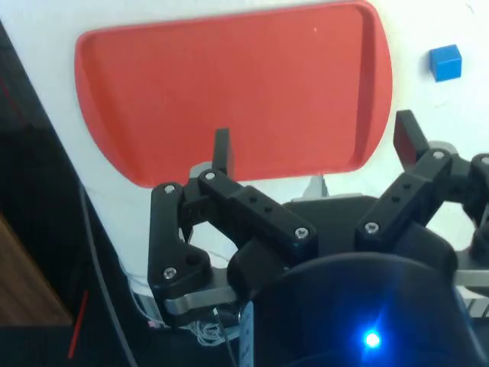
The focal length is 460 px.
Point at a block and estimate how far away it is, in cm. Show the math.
Position in the image: (445, 59)
Endpoints: (442, 46), (449, 79)
Span in the image = √((449 − 442)² + (79 − 46)²) = 34 px
Physical span ≈ 3.9 cm
Distance = focal length × physical span ÷ span in the image = 460 × 3.9 ÷ 34 = 52.8 cm
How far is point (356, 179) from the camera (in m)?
0.723
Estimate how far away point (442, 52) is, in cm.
55.1
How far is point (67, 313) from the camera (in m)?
1.130
